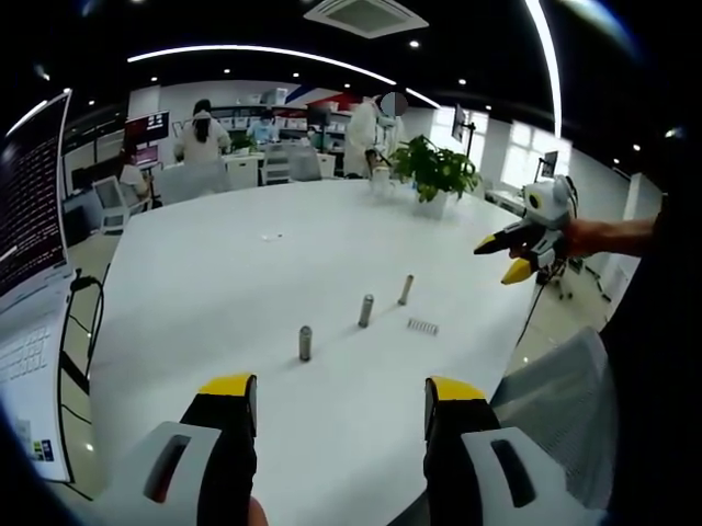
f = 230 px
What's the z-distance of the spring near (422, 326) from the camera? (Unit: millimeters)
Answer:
370
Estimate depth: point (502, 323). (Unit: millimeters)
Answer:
388
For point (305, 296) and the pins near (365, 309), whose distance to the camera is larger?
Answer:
point (305, 296)
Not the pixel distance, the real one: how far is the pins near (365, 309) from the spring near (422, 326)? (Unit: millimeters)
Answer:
111
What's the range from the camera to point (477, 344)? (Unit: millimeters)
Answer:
338
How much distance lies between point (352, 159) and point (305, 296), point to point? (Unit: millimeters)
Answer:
1519
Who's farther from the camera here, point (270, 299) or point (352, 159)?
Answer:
point (352, 159)
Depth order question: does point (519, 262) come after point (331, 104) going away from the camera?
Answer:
no
